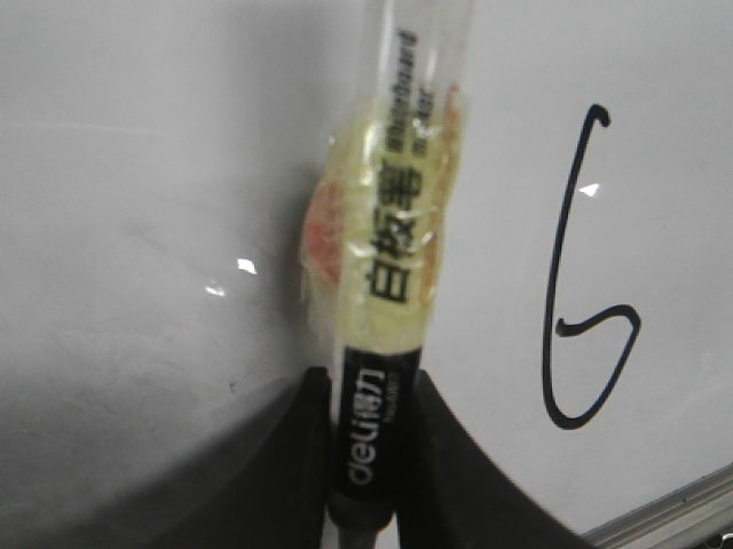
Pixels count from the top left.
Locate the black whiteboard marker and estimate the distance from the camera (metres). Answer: (378, 379), 0.088 metres
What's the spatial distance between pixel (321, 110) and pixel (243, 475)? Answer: 0.062 metres
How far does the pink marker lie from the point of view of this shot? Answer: I'd need a view that shows the pink marker, and this one doesn't.
